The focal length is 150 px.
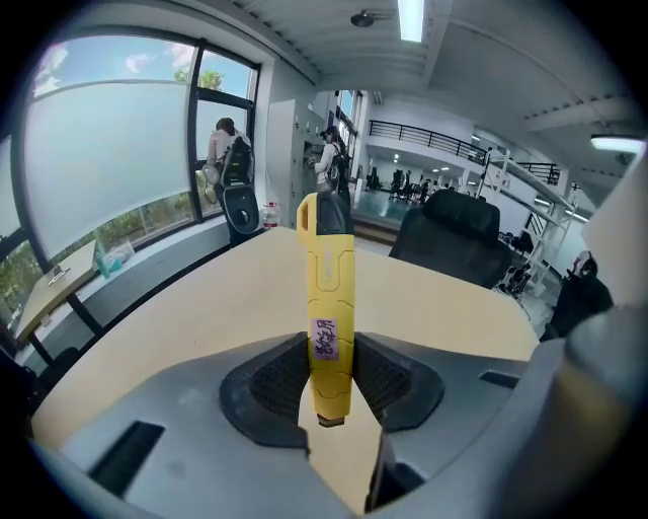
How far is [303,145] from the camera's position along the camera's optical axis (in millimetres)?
1858

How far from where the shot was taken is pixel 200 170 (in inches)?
53.07

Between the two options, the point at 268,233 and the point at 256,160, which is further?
the point at 256,160

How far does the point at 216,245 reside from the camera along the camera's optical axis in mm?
1618

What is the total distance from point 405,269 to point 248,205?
1437mm

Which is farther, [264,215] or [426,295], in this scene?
[264,215]

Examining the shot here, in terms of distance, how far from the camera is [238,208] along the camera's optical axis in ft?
4.223

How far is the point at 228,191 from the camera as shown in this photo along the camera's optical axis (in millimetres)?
1166

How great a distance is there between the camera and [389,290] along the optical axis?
38.3 centimetres

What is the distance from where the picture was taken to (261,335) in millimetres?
248

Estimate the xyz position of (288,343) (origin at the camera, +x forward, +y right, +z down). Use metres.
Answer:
(0.084, -0.024, 0.051)

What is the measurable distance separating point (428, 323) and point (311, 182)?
2.583m

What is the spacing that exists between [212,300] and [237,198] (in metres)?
1.293

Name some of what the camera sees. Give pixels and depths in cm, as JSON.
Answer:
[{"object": "light wooden table", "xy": [204, 305], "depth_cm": 27.3}, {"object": "knife", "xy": [329, 305], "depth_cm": 8.7}]

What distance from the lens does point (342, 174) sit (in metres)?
1.905

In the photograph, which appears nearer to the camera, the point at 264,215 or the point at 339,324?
the point at 339,324

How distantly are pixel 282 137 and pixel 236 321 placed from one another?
2.200 m

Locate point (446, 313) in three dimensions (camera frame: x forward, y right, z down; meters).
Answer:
(0.320, 0.299, 0.142)
